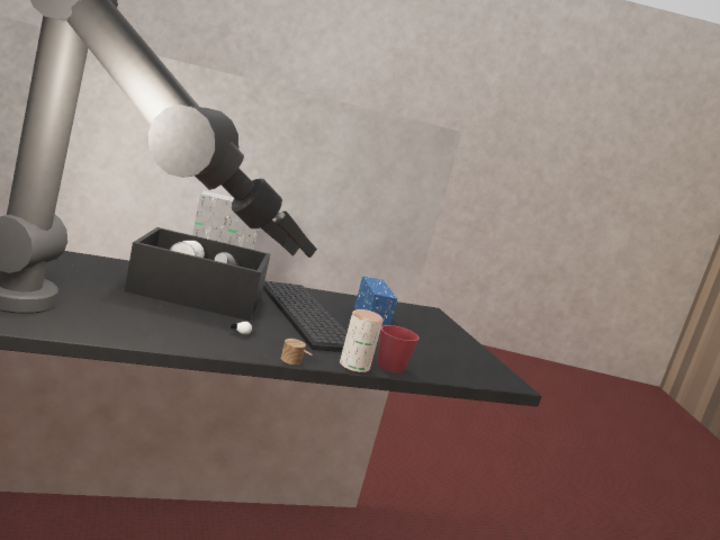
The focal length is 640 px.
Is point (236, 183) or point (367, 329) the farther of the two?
point (367, 329)

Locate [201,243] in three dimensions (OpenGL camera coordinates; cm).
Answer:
(-40.7, 6.8, -163.4)

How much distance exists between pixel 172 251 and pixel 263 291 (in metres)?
0.345

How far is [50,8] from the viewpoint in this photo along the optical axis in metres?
1.075

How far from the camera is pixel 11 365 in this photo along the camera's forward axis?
6.181 ft

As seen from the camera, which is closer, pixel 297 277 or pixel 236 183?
pixel 236 183

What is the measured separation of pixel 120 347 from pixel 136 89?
0.473m

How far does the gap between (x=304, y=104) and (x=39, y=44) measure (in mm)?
901

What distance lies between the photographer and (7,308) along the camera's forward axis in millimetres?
1193

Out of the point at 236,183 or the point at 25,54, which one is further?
the point at 25,54

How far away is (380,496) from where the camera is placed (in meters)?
2.530

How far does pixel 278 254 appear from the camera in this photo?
2031 mm

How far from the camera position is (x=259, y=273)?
1462 mm

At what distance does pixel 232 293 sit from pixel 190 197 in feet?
1.791

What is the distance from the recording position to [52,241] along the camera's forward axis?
1.233 metres

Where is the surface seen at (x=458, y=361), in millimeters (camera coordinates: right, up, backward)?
(240, -224, -1585)

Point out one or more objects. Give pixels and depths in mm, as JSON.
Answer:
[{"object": "cup", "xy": [395, 348], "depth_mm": 1385}, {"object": "box", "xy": [376, 298], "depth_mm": 1628}, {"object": "can", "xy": [361, 341], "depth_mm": 1331}, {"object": "keyboard", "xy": [307, 316], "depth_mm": 1573}]

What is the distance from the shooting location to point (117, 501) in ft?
6.867
